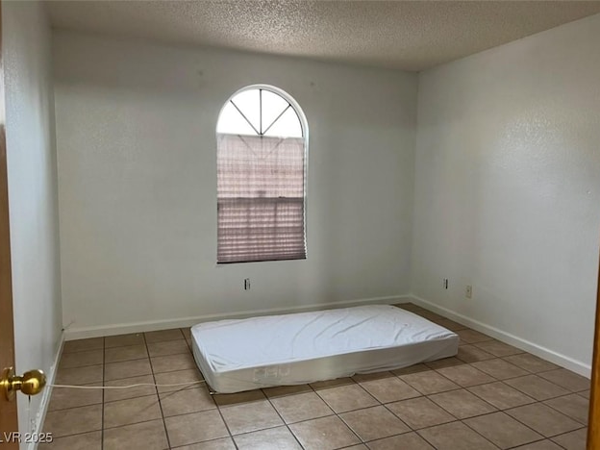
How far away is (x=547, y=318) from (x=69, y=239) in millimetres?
3872

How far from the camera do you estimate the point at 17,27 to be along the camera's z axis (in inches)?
81.8

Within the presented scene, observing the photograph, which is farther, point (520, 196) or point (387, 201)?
point (387, 201)

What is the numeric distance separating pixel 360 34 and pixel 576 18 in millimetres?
1517

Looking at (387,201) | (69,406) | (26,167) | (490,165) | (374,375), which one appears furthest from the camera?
(387,201)

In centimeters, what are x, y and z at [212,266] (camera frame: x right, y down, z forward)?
(-81, 39, 417)

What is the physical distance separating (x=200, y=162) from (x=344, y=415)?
250cm

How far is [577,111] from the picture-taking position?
3.16 m

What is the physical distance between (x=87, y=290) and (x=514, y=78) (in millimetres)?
3960

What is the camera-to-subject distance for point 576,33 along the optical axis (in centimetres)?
315

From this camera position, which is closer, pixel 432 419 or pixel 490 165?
pixel 432 419

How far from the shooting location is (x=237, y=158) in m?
4.22

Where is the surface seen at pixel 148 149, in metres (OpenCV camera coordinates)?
(-1.32, -0.66, 3.88)

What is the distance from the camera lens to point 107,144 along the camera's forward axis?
3753 mm

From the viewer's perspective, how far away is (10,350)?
1.03 m

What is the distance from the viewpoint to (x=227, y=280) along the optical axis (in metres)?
4.23

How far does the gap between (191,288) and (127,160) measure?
128cm

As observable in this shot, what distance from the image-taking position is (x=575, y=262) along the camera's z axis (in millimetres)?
3209

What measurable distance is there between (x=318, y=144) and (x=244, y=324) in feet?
6.27

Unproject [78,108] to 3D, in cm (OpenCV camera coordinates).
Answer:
(-181, -95, 364)

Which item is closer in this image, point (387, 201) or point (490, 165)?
point (490, 165)

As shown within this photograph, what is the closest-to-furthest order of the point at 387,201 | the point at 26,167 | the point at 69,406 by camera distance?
the point at 26,167 → the point at 69,406 → the point at 387,201

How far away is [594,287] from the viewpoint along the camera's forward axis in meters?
3.12
